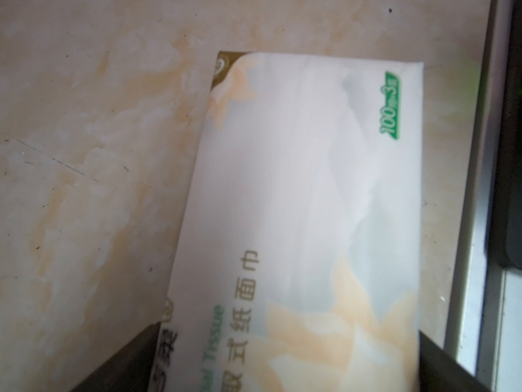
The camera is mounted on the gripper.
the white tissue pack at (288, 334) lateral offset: right by 0.3 centimeters
